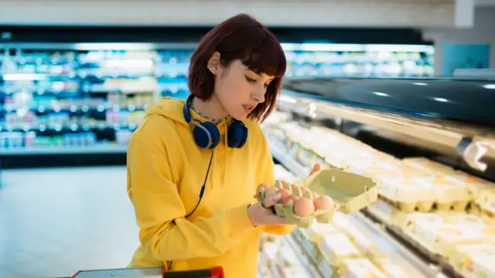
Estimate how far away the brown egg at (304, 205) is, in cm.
105.2
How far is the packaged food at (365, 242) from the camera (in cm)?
218.2
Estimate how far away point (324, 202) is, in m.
1.091
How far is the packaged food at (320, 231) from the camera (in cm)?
243.4
